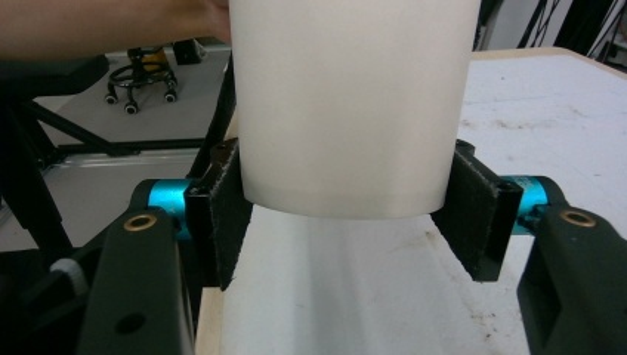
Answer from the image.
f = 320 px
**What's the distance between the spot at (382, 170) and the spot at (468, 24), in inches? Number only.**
1.5

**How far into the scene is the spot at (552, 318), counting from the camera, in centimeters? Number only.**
6.5

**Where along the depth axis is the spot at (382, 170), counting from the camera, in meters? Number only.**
0.074

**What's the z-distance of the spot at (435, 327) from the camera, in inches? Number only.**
7.0

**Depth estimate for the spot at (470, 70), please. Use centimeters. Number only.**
46.4

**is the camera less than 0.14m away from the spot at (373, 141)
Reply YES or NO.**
YES

